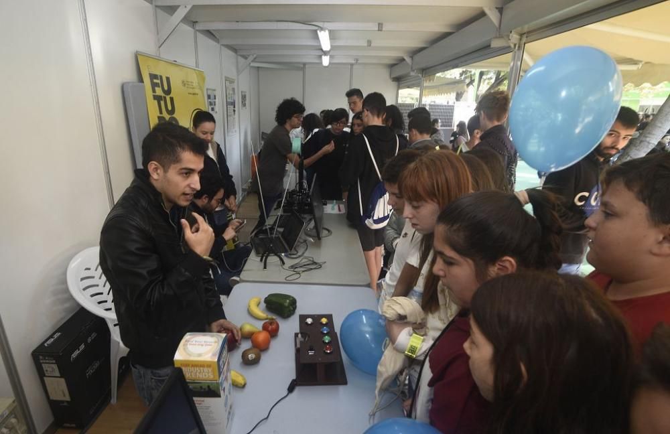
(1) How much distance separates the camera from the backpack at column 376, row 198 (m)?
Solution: 2.12 meters
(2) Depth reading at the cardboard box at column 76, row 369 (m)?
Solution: 1.58 meters
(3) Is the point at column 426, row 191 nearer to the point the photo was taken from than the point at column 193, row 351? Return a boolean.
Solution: False
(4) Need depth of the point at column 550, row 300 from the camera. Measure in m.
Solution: 0.72 meters
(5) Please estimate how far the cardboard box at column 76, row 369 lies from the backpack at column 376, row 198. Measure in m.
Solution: 1.54 meters
